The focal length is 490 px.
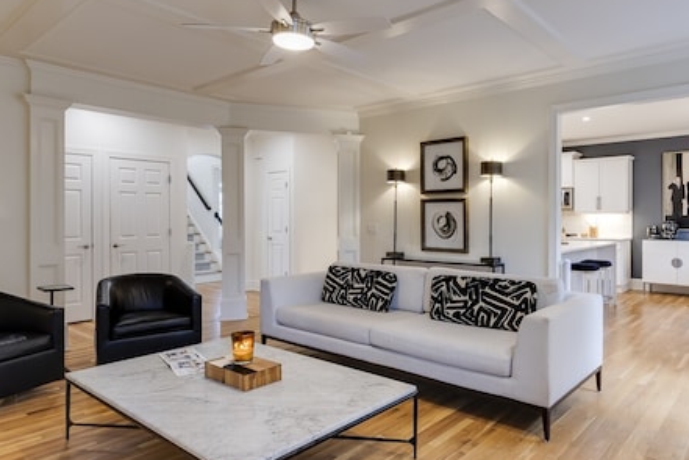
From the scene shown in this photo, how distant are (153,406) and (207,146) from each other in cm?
649

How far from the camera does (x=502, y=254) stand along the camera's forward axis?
521cm

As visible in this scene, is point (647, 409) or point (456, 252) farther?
point (456, 252)

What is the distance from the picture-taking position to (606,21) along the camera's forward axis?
11.3ft

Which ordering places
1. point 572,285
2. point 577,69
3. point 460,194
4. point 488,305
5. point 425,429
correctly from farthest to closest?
point 572,285 > point 460,194 > point 577,69 > point 488,305 > point 425,429

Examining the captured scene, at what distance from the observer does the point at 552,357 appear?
2.69 meters

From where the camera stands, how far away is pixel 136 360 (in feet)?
9.75

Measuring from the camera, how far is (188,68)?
4707 millimetres

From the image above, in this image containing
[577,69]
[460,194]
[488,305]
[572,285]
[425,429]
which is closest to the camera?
[425,429]

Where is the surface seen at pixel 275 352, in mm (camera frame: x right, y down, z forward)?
(-431, 780, 3151)

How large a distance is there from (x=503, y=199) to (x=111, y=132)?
4764 mm

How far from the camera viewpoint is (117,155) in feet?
20.8

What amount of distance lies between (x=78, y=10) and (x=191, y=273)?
4.43 metres

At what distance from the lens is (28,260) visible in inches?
182

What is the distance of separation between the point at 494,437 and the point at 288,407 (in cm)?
128

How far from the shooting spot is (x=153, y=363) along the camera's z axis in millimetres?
2903

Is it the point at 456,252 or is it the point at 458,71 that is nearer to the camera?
the point at 458,71

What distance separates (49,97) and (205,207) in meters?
5.71

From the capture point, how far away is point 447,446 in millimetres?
2660

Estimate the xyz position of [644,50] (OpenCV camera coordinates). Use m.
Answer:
(2.50, -1.49, 4.00)

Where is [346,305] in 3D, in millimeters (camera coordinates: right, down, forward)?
(21, 665, 4319)

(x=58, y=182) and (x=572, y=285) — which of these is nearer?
(x=58, y=182)

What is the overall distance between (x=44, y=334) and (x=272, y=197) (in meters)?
4.74
